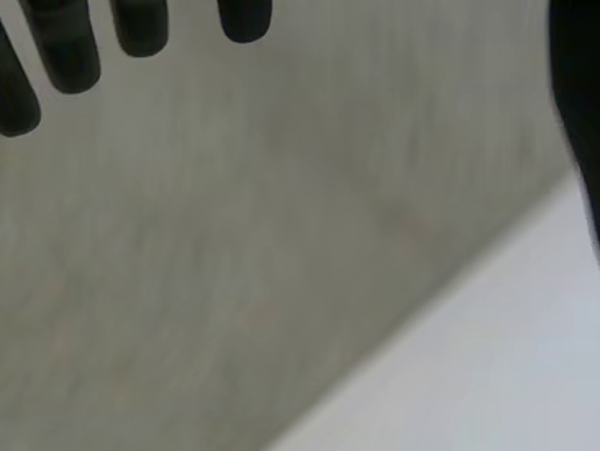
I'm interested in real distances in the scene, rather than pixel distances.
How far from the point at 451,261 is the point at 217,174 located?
11.07 inches

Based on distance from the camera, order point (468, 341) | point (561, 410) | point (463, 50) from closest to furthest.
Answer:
point (561, 410) → point (468, 341) → point (463, 50)

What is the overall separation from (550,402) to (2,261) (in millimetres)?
497

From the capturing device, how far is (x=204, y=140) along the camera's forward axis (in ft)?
2.180

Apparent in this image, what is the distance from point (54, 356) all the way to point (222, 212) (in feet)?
0.730

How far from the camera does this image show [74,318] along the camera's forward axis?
0.625 metres

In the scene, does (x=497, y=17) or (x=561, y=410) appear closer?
(x=561, y=410)

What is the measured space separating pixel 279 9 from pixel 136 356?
38.9 cm

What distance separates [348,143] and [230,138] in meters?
0.128

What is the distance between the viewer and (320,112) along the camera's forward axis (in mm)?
699

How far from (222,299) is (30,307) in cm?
19.1

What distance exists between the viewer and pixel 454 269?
0.738 m

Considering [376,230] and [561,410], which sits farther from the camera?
[376,230]

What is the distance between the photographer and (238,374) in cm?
66.8

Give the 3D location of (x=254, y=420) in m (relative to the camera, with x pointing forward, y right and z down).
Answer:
(0.671, -0.048, 0.208)

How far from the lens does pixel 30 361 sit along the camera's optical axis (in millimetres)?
612

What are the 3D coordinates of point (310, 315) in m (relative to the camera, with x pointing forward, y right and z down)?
(0.691, 0.011, 0.098)

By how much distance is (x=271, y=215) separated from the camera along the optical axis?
0.682m

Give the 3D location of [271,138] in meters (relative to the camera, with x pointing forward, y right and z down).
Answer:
(0.683, -0.031, -0.090)

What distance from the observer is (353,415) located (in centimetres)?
61.1

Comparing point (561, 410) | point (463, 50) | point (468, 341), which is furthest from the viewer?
point (463, 50)

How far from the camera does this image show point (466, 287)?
69.8 cm
